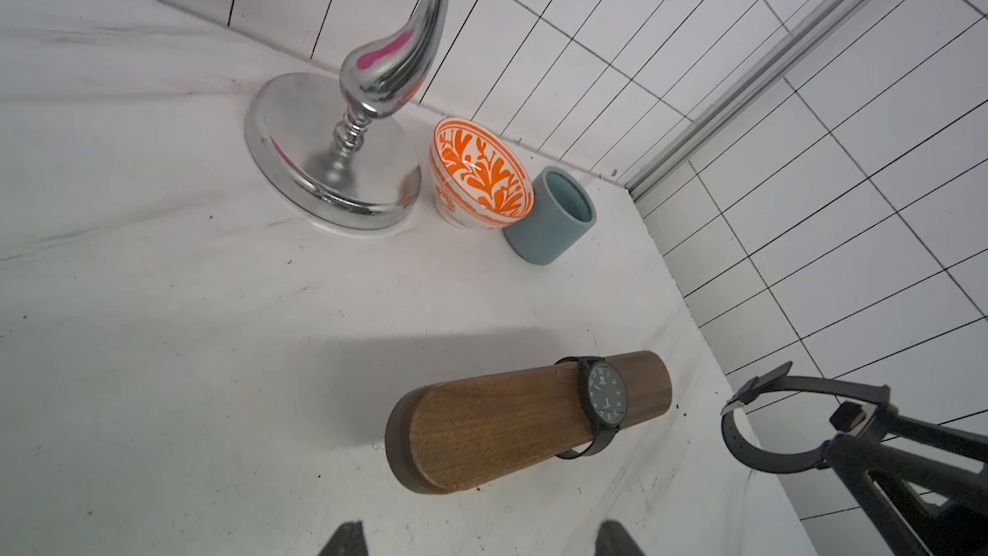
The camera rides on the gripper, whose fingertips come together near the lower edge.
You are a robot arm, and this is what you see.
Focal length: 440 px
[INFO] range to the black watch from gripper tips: 21.7 centimeters
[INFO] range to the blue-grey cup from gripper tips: 36.5 centimeters
